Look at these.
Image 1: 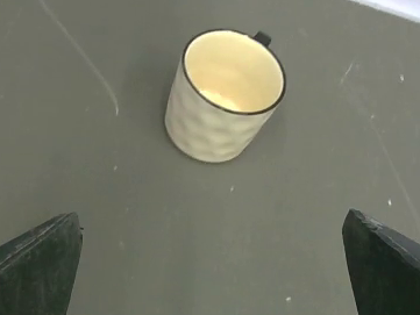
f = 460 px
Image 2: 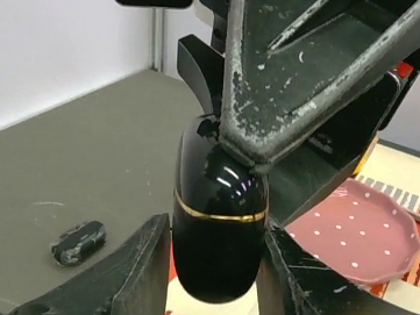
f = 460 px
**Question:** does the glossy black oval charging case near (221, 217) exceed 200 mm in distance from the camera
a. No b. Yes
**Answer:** a.

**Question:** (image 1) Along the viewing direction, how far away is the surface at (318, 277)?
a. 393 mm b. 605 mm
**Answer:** a.

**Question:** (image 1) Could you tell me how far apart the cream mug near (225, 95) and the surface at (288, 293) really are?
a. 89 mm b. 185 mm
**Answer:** b.

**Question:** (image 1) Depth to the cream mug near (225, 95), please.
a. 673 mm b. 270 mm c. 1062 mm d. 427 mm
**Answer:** d.

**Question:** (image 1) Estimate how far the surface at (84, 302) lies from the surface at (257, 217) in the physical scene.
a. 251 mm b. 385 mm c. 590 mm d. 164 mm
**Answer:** d.

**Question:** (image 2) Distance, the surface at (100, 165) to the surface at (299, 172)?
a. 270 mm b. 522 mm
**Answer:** b.

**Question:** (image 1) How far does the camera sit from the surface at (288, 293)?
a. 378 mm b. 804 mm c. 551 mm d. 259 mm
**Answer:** a.

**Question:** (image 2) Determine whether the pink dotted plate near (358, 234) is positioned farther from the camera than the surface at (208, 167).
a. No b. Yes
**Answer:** b.

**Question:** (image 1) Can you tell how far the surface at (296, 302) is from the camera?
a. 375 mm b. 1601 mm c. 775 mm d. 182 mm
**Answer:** a.

